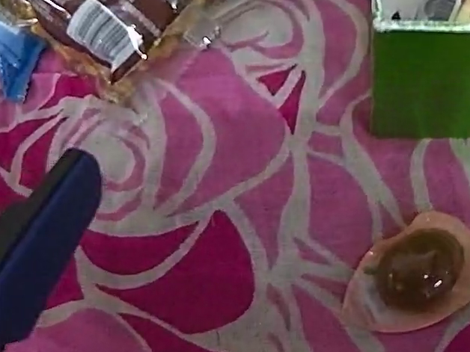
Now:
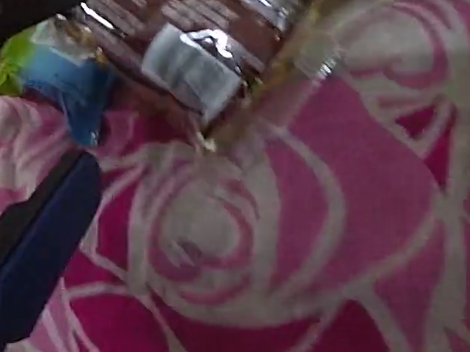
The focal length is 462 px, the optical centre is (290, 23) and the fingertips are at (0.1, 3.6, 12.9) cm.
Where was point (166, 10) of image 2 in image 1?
out of view
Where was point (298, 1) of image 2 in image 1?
out of view
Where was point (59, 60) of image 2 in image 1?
out of view
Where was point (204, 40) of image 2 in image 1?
[116, 9]
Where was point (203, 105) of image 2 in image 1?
[111, 58]
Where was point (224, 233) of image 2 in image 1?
[123, 164]
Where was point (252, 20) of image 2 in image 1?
out of view
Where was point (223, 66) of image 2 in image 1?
[128, 29]
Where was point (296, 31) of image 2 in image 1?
[186, 10]
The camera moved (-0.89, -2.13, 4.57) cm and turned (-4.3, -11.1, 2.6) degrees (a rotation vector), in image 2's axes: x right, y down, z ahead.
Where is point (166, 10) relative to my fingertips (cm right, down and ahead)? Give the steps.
In image 1: out of view, so can't triangulate
Depth ≈ 14.0 cm
Right of the camera = (x - centre x) * depth / focal length = (166 - 290) * 14.0 / 462 = -3.8 cm
Down from the camera = (y - centre y) * depth / focal length = (10 - 23) * 14.0 / 462 = -0.4 cm
Offset = (right, down, depth) - fingertips = (-3.8, -0.4, 14.0) - (0.1, 3.6, 12.9) = (-3.9, -4.0, 1.1) cm
Between the fingers? no
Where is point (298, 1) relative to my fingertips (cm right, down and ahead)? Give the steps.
In image 1: out of view, so can't triangulate
Depth ≈ 14.4 cm
Right of the camera = (x - centre x) * depth / focal length = (298 - 290) * 14.4 / 462 = 0.2 cm
Down from the camera = (y - centre y) * depth / focal length = (1 - 23) * 14.4 / 462 = -0.7 cm
Offset = (right, down, depth) - fingertips = (0.2, -0.7, 14.4) - (0.1, 3.6, 12.9) = (0.1, -4.3, 1.5) cm
Between the fingers? no
